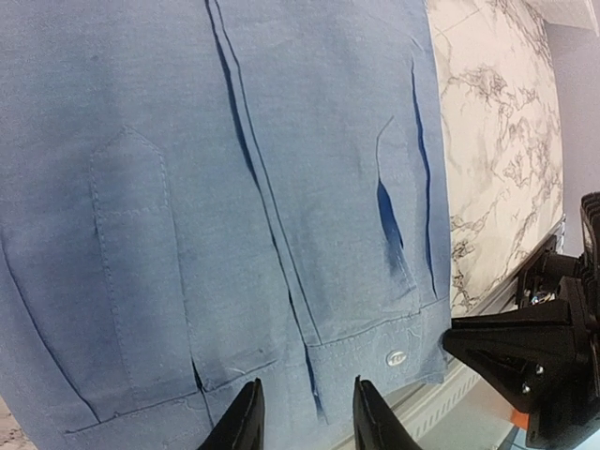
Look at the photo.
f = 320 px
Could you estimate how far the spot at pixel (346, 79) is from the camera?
The camera is 0.143 meters from the spot at pixel (346, 79).

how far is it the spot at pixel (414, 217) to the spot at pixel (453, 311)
0.114 meters or so.

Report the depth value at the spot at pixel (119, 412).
0.099 meters or so.

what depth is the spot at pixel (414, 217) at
The camera is 0.184 meters from the spot at pixel (414, 217).

